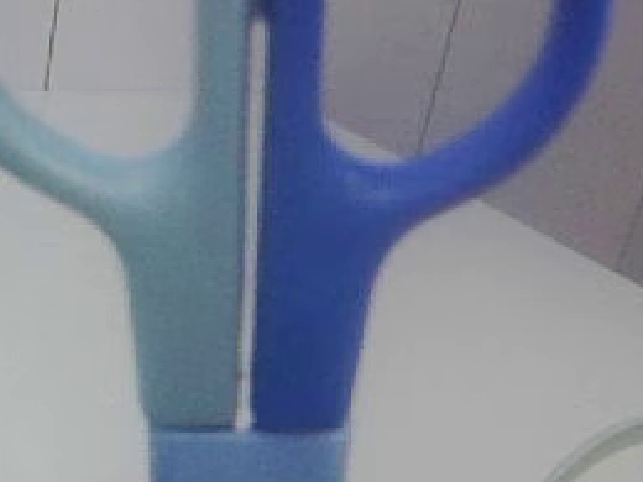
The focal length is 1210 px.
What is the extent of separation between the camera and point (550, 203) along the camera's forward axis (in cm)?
125.8

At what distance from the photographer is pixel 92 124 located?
2.761ft

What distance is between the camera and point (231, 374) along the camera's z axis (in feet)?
0.343

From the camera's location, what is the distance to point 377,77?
1.069 metres

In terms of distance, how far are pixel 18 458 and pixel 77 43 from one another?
508 mm

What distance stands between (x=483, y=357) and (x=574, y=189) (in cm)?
67.9

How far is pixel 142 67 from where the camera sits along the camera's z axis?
93.4cm

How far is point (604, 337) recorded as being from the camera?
681 millimetres

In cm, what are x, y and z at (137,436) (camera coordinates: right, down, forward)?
(-7.3, 7.8, 47.7)

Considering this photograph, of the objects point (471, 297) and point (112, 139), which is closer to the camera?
point (471, 297)

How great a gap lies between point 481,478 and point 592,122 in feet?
2.581

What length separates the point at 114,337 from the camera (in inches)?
21.69

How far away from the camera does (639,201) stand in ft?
4.388

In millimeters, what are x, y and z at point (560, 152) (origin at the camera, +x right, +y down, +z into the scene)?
(235, -88, 1235)

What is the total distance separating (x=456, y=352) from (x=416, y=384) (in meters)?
0.052

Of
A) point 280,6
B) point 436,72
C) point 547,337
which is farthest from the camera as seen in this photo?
point 436,72

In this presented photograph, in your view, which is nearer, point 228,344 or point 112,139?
point 228,344

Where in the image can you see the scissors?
[255, 189]
